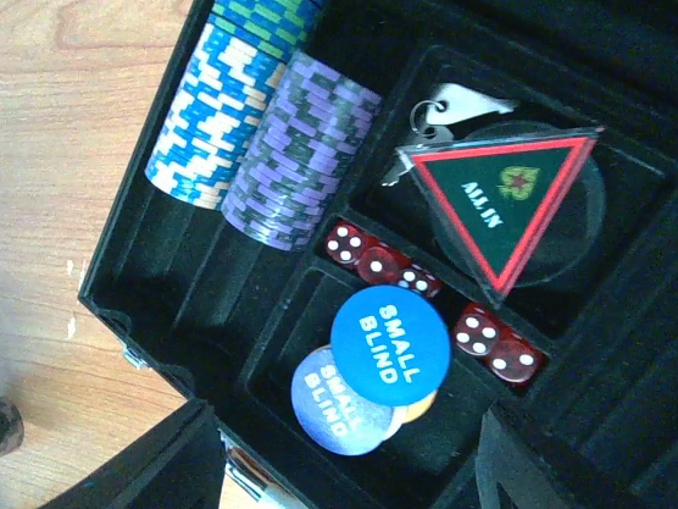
the orange disc near (413,411) z distance from camera ... 202 millimetres.
closer: pixel (568,57) or pixel (604,338) ... Pixel (568,57).
lens-to-red-black triangle near (501,194) distance ... 169 millimetres.
pixel (523,178) depth from viewpoint ... 166 millimetres.
pixel (435,126) distance from lens ... 190 millimetres.
